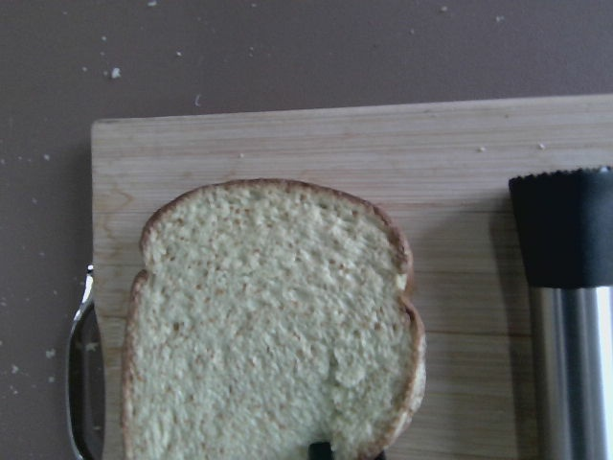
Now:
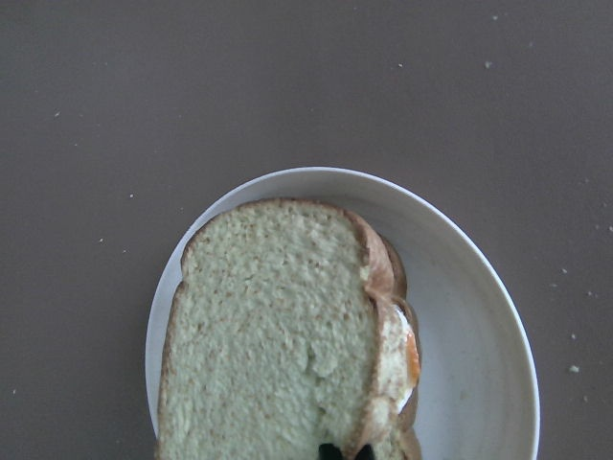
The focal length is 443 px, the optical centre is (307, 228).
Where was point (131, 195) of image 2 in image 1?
out of view
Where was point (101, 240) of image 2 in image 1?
out of view
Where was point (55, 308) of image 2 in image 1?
out of view
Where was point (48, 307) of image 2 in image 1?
out of view
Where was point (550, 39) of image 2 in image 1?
out of view
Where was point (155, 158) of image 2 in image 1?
out of view
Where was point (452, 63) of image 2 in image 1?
out of view
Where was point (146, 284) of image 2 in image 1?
out of view
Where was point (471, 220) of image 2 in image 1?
out of view
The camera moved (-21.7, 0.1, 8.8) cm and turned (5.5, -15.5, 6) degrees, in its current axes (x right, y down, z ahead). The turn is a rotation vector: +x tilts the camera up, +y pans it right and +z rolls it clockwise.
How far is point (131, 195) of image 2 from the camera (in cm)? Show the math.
Match in image 1: out of view, so can't triangulate
Depth by eye: about 29.3 cm
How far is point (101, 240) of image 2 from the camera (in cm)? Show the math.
Match in image 1: out of view, so can't triangulate
Depth by eye: about 30.4 cm
